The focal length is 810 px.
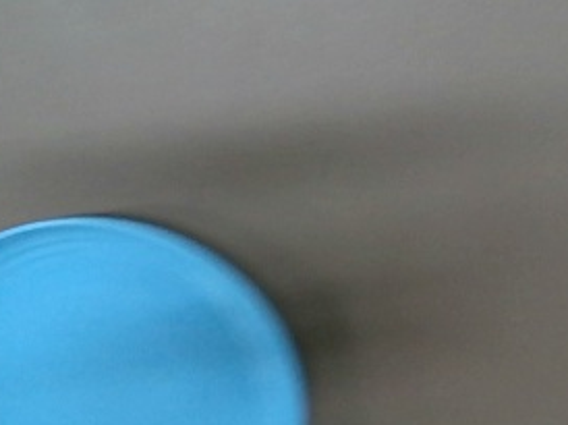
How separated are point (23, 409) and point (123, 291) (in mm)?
79

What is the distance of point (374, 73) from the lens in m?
0.37

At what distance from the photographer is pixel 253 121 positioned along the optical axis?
37.6 centimetres

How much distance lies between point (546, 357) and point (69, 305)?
23.9 centimetres

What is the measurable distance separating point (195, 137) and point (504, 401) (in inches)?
8.14

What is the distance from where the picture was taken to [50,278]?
15.00 inches

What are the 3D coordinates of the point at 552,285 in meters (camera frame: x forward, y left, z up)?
(0.397, -0.134, -0.036)

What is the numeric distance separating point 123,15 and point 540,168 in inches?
8.15

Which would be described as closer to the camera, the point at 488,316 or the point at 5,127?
the point at 5,127

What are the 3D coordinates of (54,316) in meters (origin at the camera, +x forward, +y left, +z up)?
(0.386, 0.109, -0.050)

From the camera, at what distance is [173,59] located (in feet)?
1.21

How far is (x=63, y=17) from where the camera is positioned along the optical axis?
362mm

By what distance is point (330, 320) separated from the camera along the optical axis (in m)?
0.40

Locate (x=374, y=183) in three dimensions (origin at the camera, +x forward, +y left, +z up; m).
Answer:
(0.384, -0.043, 0.014)

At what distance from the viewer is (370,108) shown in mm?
376

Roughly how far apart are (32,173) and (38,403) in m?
0.11

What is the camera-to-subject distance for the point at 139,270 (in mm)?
381

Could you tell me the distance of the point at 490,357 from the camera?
40.5 cm

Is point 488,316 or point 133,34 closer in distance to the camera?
point 133,34

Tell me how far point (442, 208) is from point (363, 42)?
8.8 cm

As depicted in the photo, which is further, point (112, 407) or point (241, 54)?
point (112, 407)
